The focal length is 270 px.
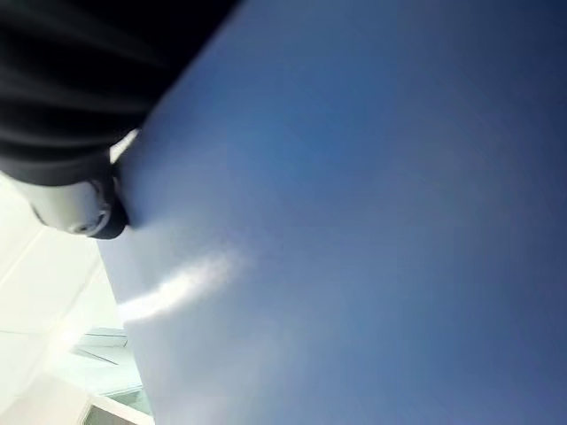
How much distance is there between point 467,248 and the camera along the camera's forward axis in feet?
0.163

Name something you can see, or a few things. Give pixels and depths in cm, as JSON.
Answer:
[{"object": "folder", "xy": [371, 230], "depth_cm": 5.8}]

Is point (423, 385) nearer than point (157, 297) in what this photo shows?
Yes

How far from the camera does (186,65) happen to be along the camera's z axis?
0.201ft

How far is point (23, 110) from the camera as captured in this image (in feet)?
0.168

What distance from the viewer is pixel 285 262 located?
0.065 m

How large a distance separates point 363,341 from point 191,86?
2.87 inches

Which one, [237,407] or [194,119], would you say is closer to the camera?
[194,119]

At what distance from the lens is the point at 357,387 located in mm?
71

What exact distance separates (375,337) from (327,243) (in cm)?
2.6

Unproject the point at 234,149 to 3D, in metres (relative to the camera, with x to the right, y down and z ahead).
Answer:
(-0.010, -0.017, 0.061)

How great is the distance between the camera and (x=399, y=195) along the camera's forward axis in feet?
0.173

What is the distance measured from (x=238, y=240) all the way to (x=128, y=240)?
0.052 meters

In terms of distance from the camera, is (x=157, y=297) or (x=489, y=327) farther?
(x=157, y=297)

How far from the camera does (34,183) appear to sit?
67 millimetres

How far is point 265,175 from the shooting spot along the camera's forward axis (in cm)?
6.1

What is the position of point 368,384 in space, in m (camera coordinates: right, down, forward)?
(0.024, 0.042, 0.069)

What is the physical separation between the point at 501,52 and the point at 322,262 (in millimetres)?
48
